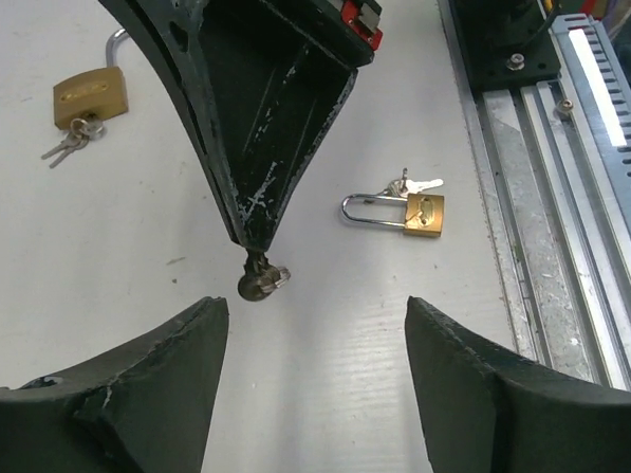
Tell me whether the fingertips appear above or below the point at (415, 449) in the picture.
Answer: above
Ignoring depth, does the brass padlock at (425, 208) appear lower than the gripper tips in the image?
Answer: no
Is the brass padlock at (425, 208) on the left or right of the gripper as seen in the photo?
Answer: right
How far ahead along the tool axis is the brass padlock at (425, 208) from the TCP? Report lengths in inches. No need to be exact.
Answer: 5
